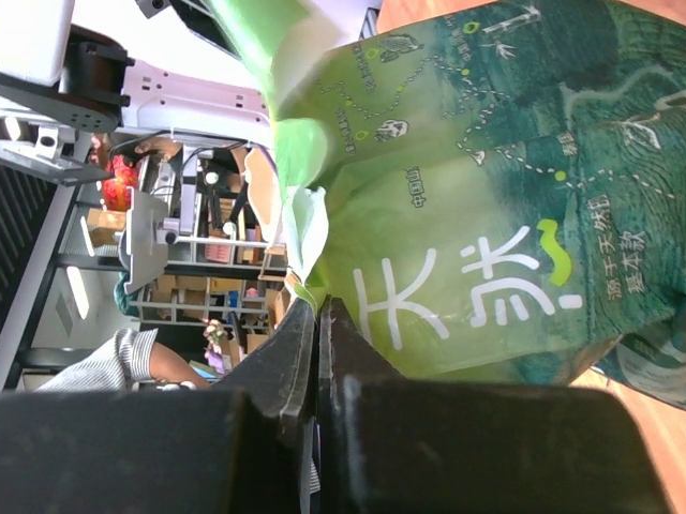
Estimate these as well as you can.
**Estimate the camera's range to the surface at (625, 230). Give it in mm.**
134 millimetres

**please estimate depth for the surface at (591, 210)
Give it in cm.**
13.8 centimetres

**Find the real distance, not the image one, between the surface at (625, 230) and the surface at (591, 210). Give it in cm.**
1.0 centimetres

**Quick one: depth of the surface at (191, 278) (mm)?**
5270 millimetres

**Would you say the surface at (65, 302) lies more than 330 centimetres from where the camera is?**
yes

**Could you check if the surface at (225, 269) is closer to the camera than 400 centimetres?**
no

